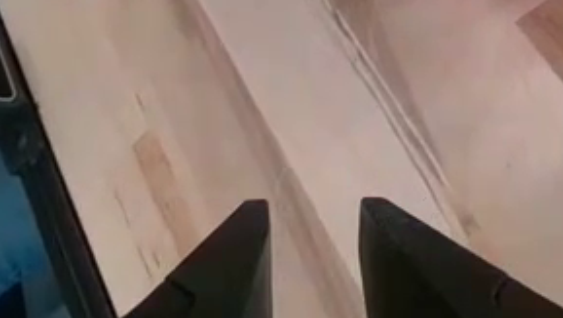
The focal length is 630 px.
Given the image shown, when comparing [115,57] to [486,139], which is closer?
[486,139]

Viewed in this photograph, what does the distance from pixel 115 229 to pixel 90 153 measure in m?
0.036

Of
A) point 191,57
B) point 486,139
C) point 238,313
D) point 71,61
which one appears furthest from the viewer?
point 71,61

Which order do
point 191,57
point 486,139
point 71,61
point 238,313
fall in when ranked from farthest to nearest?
point 71,61 > point 191,57 > point 486,139 > point 238,313

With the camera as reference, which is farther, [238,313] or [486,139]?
[486,139]

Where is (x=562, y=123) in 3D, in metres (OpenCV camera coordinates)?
(0.083, -0.011, 0.190)

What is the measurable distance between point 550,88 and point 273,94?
94 millimetres

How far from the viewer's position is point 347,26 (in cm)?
22.3

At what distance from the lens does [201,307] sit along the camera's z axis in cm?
6.9

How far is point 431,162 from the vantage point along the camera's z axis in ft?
0.674

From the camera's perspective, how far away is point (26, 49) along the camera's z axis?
297mm

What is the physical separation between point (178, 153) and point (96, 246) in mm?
54

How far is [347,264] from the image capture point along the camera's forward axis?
21.4 cm

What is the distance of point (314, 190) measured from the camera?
0.222 m

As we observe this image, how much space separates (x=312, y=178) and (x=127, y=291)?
0.090 m

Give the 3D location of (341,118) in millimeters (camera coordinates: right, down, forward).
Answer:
(21, -14, 221)

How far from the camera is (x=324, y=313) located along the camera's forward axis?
21.6cm

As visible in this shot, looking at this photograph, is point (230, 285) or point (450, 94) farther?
point (450, 94)

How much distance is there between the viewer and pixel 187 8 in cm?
25.6

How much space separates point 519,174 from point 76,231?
0.178 meters

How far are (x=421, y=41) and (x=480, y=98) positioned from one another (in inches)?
1.08

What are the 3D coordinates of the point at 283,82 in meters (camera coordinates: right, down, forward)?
(0.001, -0.028, 0.232)

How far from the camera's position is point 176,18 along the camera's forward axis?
10.15 inches
